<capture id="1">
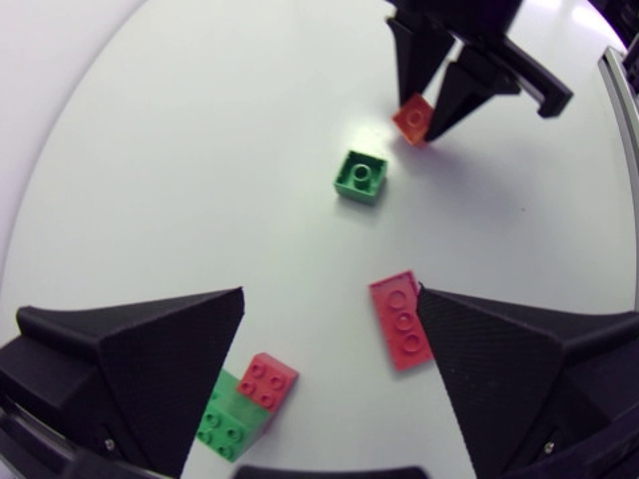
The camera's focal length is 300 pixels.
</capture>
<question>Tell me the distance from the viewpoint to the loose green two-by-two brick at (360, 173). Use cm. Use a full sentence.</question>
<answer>The loose green two-by-two brick at (360, 173) appears at a camera distance of 22.2 centimetres.</answer>
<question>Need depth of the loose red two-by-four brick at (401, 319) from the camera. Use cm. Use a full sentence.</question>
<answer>The estimated depth of the loose red two-by-four brick at (401, 319) from the camera is 19.3 centimetres.</answer>
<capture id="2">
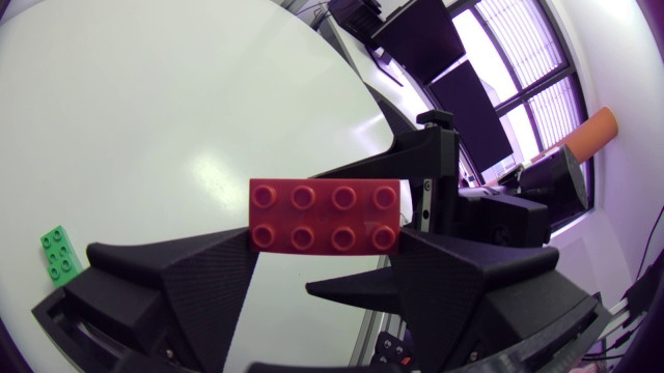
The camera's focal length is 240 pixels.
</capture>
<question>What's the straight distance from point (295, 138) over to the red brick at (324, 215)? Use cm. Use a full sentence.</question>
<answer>Going straight from point (295, 138) to the red brick at (324, 215) covers 34.0 centimetres.</answer>
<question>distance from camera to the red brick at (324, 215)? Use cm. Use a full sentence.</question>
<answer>Along the camera's viewing axis, the red brick at (324, 215) is 9.8 centimetres out.</answer>
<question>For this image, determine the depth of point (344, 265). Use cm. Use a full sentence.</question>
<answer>The z-distance from the camera to point (344, 265) is 36.1 centimetres.</answer>
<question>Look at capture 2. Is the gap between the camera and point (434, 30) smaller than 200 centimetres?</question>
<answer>yes</answer>
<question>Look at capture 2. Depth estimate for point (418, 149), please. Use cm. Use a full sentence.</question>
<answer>Point (418, 149) lies at roughly 12.5 centimetres from the camera.</answer>
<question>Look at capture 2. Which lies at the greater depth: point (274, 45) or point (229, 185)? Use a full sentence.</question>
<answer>Between point (274, 45) and point (229, 185), the one lying at greater depth is point (274, 45).</answer>
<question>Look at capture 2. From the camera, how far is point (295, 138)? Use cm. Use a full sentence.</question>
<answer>Measured from the camera, point (295, 138) is 42.7 centimetres away.</answer>
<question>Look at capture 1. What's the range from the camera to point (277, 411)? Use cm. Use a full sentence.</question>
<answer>Point (277, 411) is at a depth of 20.2 centimetres.</answer>
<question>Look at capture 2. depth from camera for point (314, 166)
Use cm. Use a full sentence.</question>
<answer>Point (314, 166) has a depth from the camera of 42.9 centimetres.</answer>
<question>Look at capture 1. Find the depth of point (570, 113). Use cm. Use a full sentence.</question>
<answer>Seen from the camera, point (570, 113) lies at a depth of 21.3 centimetres.</answer>
